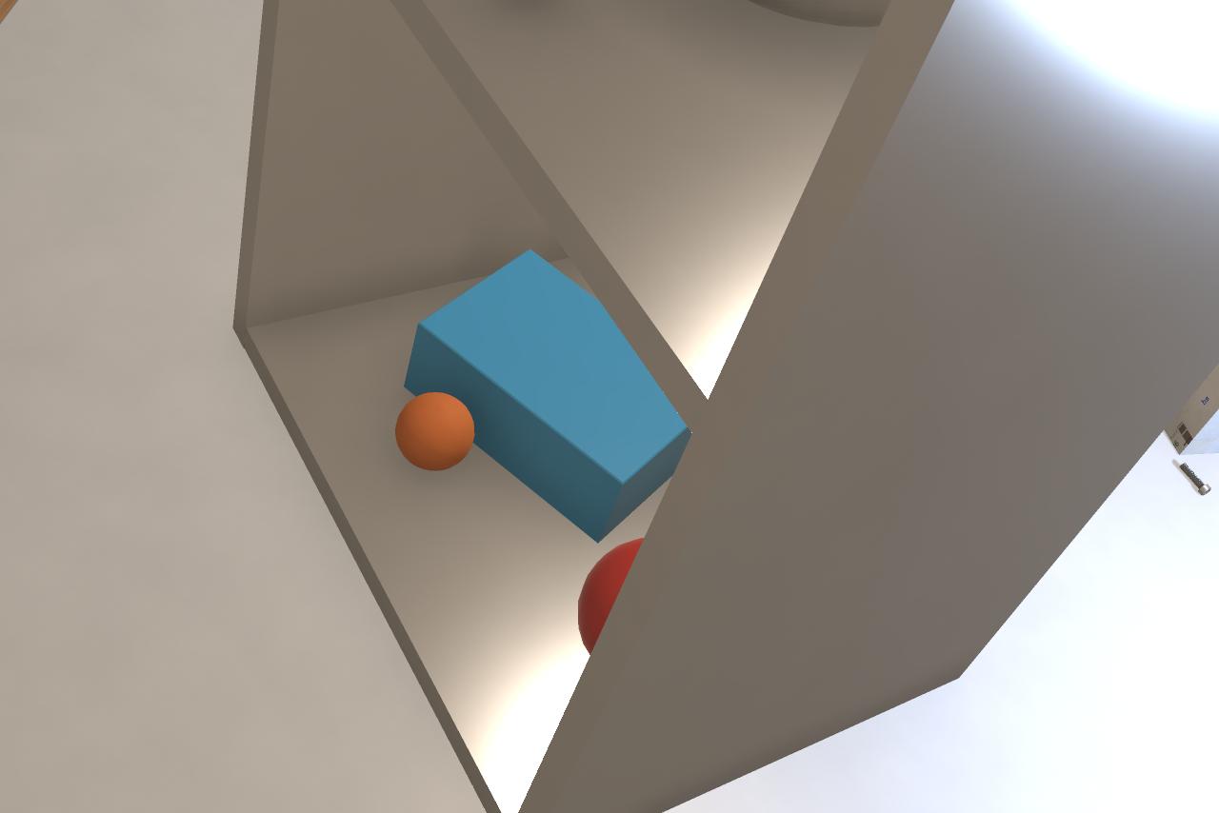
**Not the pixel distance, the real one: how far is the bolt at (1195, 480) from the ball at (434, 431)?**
Close to 52.5 cm.

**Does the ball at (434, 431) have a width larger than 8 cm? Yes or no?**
No

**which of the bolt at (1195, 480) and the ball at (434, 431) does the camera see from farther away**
That's the bolt.

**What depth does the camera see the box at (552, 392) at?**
Close to 79.9 cm.

